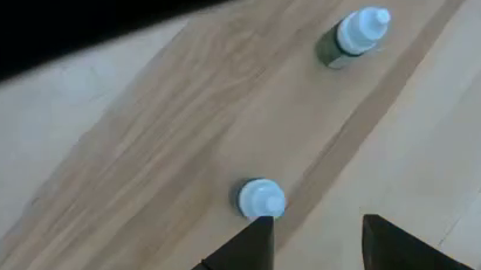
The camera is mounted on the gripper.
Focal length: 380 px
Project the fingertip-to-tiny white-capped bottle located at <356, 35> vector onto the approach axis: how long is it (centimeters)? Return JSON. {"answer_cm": 7.6}
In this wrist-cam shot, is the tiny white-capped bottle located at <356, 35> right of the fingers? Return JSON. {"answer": true}
